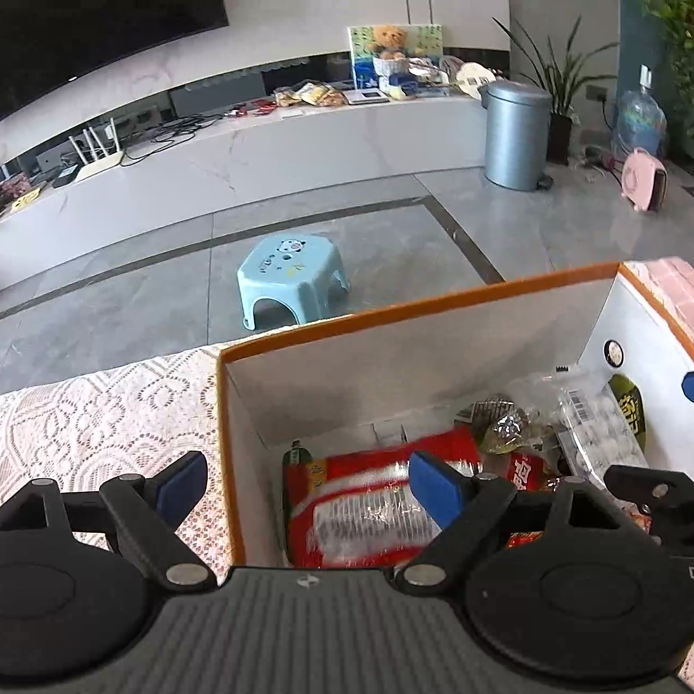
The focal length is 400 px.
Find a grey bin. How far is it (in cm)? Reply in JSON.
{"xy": [517, 136], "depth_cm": 111.7}
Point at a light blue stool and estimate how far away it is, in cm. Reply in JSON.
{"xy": [291, 282], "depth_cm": 84.7}
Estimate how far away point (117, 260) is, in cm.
134.3
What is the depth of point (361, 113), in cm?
121.0
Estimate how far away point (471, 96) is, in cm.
119.4
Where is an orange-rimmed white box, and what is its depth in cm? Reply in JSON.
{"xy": [414, 319], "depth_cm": 22.9}
